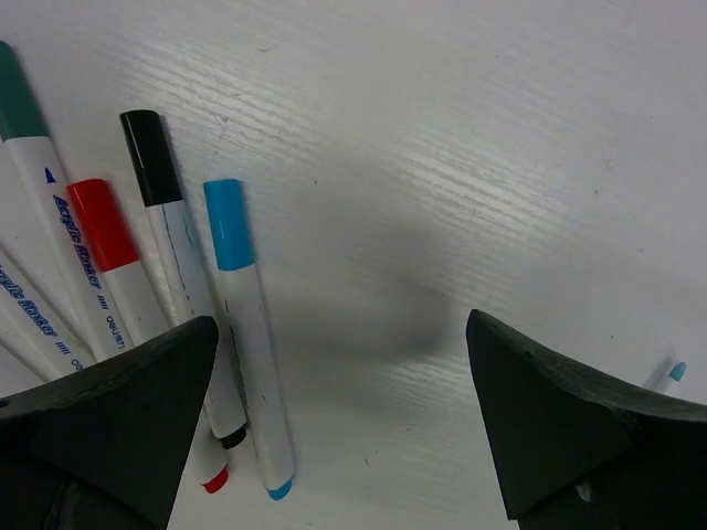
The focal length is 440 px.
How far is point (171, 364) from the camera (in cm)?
11.3
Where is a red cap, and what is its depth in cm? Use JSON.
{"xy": [103, 224], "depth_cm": 14.6}
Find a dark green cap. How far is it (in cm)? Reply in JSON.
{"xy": [17, 94], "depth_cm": 13.7}
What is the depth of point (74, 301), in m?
0.15
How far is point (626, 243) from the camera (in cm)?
16.6
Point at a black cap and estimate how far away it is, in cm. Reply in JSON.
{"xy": [149, 157], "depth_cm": 14.3}
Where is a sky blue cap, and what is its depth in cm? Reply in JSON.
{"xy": [228, 224], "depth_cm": 14.9}
